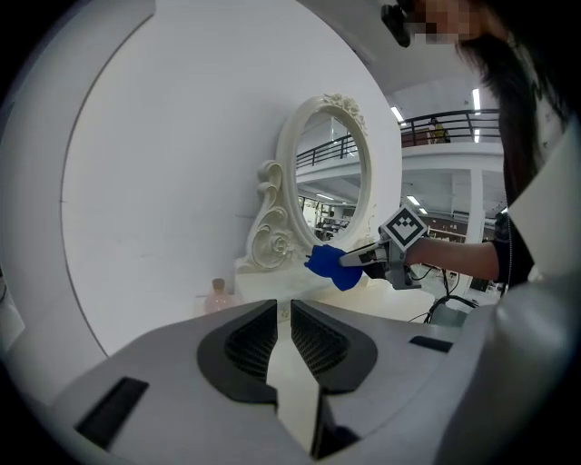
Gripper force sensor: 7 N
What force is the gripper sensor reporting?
7 N
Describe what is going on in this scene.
A person is using a hand-held gripper with a black and white square marker to hold a blue item in front of a white dressing table with an ornate oval mirror. A small pinkish bottle stands to the left, against a plain white wall. Behind the person is a large indoor space with an upper level and a railing.
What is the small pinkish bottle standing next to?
The white dressing table mirror
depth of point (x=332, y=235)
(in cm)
59.1
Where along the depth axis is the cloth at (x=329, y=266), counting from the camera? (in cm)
31.6
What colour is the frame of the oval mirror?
The mirror's frame is creamy white.
